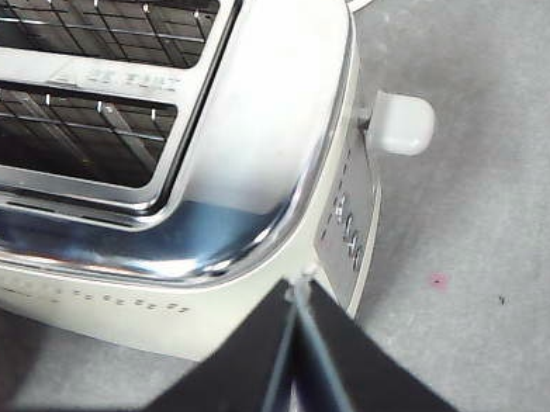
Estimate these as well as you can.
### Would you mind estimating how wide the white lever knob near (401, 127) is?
2.7 centimetres

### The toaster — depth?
28.1 centimetres

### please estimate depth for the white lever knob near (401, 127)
27.9 centimetres

